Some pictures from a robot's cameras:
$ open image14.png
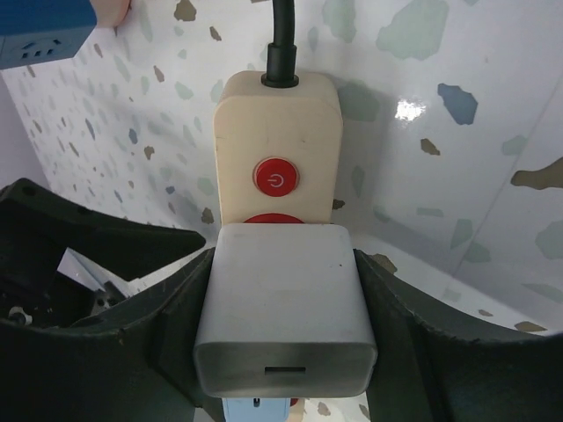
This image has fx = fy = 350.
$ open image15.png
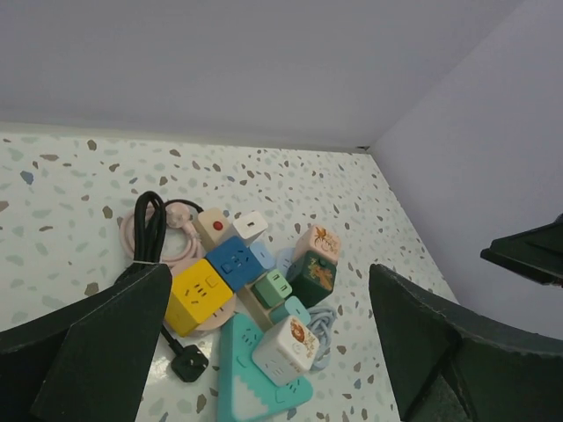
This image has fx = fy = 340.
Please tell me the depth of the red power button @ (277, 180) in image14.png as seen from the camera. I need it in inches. It's 5.0 inches away.
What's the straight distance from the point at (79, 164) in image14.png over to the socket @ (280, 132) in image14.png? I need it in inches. Just about 15.2 inches.
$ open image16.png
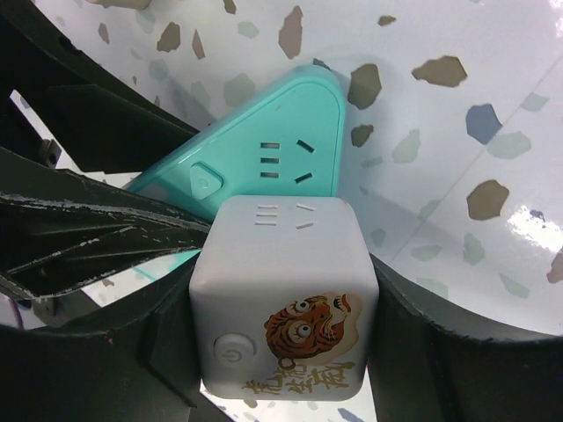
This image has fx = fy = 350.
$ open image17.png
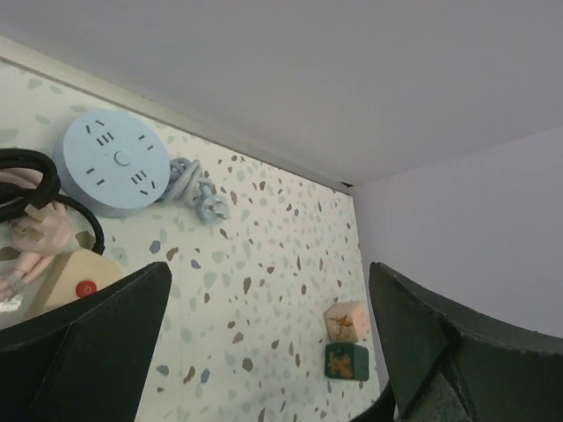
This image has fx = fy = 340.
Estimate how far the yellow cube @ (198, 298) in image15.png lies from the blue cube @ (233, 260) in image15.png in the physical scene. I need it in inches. roughly 2.8 inches
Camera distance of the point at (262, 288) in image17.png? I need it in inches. It's roughly 19.7 inches from the lens.
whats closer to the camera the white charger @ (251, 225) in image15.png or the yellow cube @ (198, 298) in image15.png Going with the yellow cube.
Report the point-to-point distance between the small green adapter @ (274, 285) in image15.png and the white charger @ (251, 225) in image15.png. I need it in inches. They're about 3.5 inches apart.
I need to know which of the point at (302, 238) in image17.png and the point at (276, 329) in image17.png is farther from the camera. That would be the point at (302, 238) in image17.png.
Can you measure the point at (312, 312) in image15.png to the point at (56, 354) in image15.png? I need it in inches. I'd say 18.4 inches.
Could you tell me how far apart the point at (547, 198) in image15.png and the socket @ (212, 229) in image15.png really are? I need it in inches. About 27.5 inches apart.
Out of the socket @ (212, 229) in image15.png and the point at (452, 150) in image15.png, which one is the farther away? The point at (452, 150) in image15.png is farther.
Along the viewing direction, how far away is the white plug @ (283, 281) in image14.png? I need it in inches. Approximately 4.7 inches.
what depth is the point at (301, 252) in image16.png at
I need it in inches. Roughly 4.2 inches from the viewpoint.
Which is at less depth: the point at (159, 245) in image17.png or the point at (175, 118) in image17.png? The point at (159, 245) in image17.png is closer to the camera.
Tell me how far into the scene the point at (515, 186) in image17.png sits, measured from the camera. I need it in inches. 26.7 inches from the camera.
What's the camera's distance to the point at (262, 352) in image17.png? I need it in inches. Depth: 18.5 inches.
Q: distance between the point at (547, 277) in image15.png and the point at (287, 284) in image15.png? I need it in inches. Estimated: 12.0 inches.
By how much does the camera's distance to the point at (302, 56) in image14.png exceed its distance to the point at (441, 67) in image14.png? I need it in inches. 1.2 inches more distance.
